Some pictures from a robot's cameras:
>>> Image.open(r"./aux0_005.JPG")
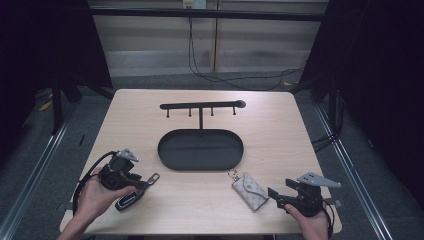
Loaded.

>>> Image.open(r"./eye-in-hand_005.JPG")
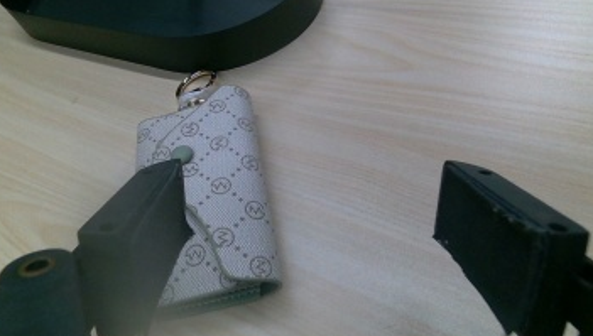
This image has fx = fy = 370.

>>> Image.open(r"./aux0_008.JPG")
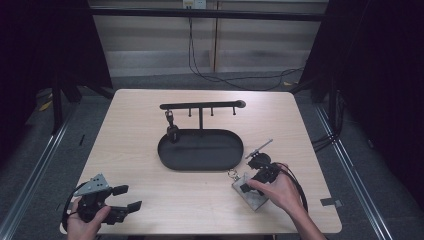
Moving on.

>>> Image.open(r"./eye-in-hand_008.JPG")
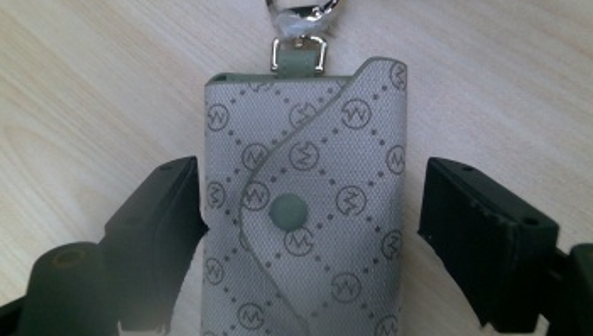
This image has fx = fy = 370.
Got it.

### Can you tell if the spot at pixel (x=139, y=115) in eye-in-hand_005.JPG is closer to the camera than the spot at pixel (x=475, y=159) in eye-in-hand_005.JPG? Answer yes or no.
No

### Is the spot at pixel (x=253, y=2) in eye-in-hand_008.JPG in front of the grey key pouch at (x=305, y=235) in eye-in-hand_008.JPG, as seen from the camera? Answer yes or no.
No

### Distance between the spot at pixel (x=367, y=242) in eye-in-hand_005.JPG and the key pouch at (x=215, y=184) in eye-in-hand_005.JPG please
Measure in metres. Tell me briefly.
Around 0.070 m, point to point.

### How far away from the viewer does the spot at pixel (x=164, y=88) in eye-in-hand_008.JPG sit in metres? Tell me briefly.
Approximately 0.137 m.

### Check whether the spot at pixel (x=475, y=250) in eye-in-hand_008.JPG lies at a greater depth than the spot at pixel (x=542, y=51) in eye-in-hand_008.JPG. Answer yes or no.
No

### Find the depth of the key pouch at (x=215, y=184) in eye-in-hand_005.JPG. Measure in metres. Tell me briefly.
About 0.155 m.

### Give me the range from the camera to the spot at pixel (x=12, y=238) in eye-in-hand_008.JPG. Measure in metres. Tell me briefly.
Maybe 0.148 m.

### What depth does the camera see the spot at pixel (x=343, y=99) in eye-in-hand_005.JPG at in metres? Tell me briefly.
Looks like 0.208 m.

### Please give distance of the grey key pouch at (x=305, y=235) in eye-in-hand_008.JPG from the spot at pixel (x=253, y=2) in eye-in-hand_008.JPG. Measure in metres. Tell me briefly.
roughly 0.086 m

